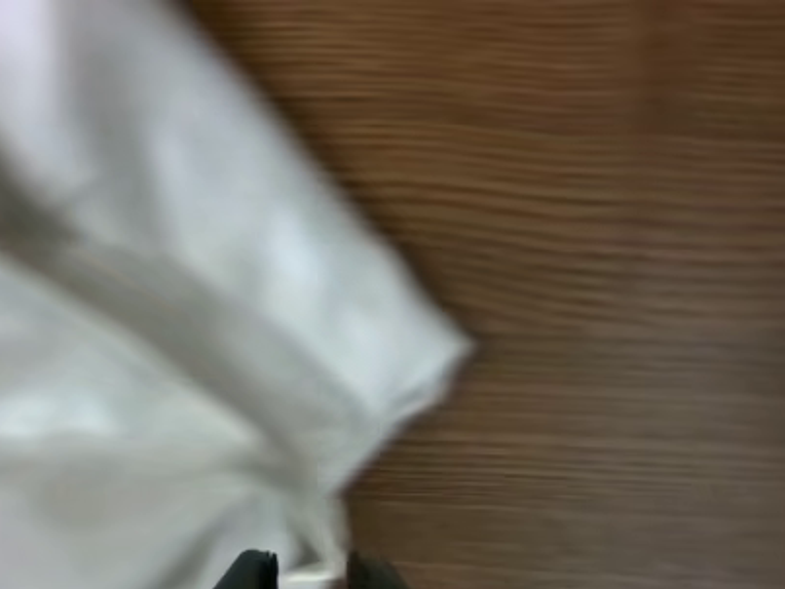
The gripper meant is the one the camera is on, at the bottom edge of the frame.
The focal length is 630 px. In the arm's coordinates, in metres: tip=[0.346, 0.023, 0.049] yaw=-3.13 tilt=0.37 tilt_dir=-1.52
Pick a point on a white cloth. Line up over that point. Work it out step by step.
White cloth: at (104, 342)
Going straight down, the gripper lands at: (316, 480)
Offset right in the image ≈ -0.051 m
Offset up in the image ≈ 0.034 m
Image right, in the arm's axes = (cos(yaw), sin(yaw)) = (cos(-3.13), sin(-3.13)) = (-1.000, -0.012)
Image up, in the arm's axes = (-sin(yaw), cos(yaw)) = (0.012, -1.000)
Move = offset right × image right + offset up × image up = -0.051 × (-1.000, -0.012) + 0.034 × (0.012, -1.000) = (0.051, -0.033) m
Target = tip + move = (0.346, 0.023) + (0.051, -0.033) = (0.397, -0.010) m
Length of the move = √(0.051² + (-0.033)²) = 0.061 m
Lined up already (within 0.02 m)? 0.061 ≥ 0.02, so no
